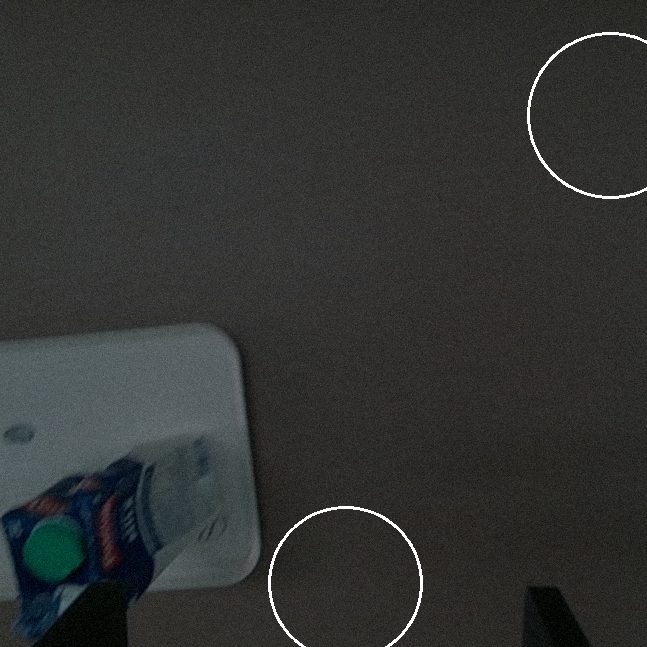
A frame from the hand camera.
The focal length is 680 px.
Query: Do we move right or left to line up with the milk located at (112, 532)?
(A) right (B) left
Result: (B)
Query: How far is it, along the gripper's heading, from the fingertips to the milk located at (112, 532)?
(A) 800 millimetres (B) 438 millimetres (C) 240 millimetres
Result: (C)
